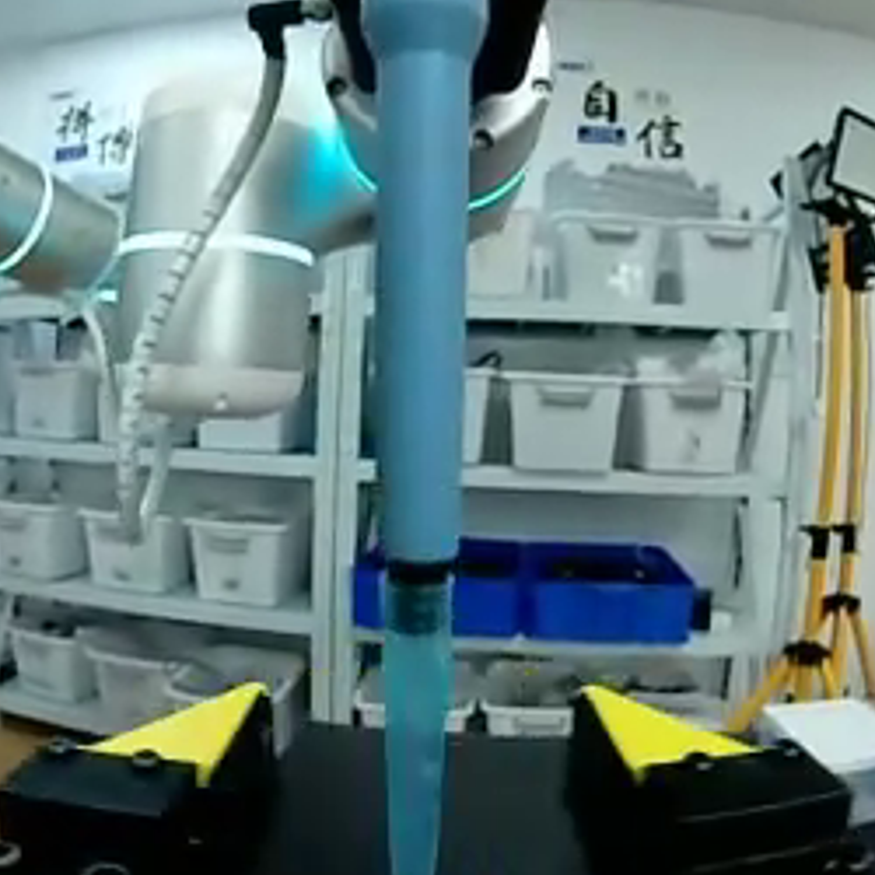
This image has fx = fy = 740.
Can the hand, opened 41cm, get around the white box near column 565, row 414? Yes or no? Yes.
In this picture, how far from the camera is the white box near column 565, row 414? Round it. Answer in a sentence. The camera sees the white box near column 565, row 414 at a depth of 1.72m.
